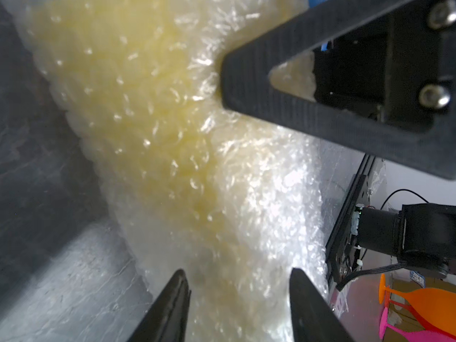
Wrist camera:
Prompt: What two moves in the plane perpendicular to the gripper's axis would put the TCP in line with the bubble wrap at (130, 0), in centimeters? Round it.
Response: Left: 3 cm, up: 9 cm

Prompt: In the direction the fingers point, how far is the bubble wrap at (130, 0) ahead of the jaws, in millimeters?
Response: Approx. 8 mm

